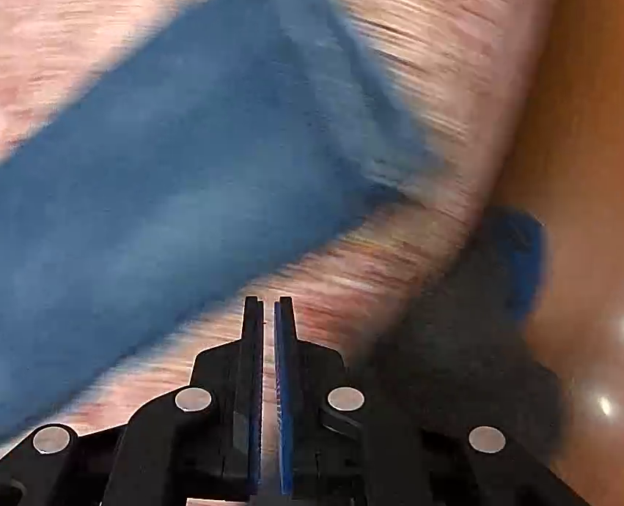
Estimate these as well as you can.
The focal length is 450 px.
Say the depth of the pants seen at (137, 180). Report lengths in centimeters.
Approximately 22.4 cm.
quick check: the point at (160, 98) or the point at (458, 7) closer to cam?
The point at (458, 7).
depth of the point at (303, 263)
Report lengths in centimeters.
Approximately 18.3 cm.
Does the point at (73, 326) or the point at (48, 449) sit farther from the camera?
The point at (73, 326).
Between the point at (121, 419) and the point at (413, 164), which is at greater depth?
The point at (121, 419).
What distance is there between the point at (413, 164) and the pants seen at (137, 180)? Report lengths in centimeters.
Approximately 14.1 cm.
